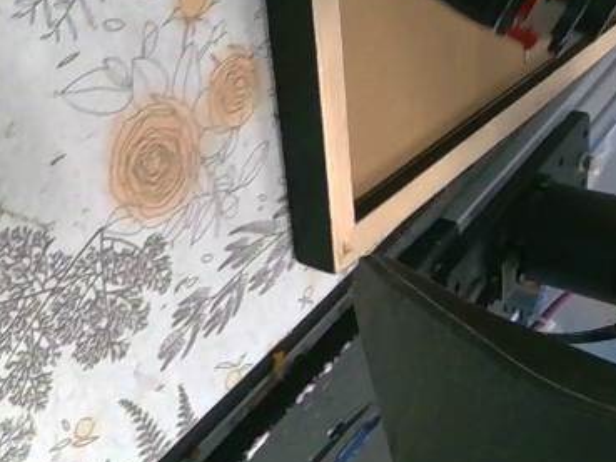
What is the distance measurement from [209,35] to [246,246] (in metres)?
0.08

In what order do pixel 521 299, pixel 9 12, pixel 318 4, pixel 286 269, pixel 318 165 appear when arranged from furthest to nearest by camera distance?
pixel 521 299 → pixel 286 269 → pixel 318 165 → pixel 318 4 → pixel 9 12

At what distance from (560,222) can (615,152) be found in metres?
0.20

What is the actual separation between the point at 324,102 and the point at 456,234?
18.3cm

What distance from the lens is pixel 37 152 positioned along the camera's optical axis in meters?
0.19

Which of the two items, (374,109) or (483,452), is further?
(374,109)

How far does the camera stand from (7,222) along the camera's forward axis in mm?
187

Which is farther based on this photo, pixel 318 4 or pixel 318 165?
pixel 318 165

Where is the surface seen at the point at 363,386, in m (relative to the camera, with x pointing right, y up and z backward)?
(0.025, -0.076, -0.376)

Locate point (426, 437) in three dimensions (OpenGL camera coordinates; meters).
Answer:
(0.017, -0.032, -0.119)

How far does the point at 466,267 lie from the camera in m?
0.42

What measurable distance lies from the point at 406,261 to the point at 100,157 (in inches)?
8.43

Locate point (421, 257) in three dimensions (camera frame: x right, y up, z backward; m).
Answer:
(0.057, -0.013, -0.396)

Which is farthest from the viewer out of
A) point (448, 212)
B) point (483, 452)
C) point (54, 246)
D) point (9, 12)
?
point (448, 212)

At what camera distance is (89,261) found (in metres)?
0.21

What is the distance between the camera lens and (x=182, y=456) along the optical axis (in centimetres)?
27.8

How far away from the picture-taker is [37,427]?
0.703 feet

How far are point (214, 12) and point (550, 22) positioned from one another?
0.10 m

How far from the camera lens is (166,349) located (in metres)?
0.25

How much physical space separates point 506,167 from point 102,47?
0.31m

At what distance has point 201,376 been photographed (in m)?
0.27

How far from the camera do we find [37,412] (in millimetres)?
213

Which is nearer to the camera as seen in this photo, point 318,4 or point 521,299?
point 318,4
